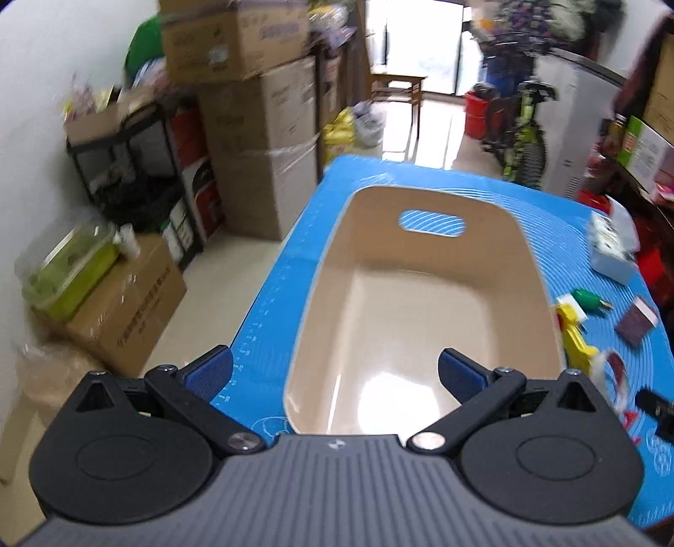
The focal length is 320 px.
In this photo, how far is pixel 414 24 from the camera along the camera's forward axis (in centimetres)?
219.3

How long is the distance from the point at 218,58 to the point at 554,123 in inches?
60.63

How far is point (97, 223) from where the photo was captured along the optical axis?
2.340 feet

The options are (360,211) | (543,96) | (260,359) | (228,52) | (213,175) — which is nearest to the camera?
(260,359)

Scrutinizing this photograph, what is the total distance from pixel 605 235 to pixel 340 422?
532 mm

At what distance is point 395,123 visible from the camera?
82.87 inches

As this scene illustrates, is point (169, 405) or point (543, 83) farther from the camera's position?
point (543, 83)

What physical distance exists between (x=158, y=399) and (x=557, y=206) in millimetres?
737

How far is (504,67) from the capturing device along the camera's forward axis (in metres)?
1.077

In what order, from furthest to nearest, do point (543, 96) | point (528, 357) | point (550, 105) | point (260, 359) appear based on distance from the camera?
1. point (550, 105)
2. point (543, 96)
3. point (260, 359)
4. point (528, 357)

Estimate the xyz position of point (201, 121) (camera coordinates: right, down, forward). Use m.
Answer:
(-0.467, -0.522, 0.901)

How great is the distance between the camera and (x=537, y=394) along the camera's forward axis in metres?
0.079

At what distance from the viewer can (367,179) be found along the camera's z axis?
598 millimetres

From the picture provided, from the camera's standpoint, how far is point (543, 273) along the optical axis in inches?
16.49

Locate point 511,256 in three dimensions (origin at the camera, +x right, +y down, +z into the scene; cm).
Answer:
(19.6, -2.1, 31.9)

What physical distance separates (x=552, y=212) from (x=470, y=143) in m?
1.728

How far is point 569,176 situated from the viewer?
122.6 cm

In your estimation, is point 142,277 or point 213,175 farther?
point 213,175

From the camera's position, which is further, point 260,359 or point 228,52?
point 228,52

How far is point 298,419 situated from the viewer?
0.576 feet

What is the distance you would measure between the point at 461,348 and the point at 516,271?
0.106 m

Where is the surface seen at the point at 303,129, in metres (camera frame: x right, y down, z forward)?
(-0.133, -0.544, 1.077)

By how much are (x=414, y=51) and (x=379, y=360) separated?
10.305ft
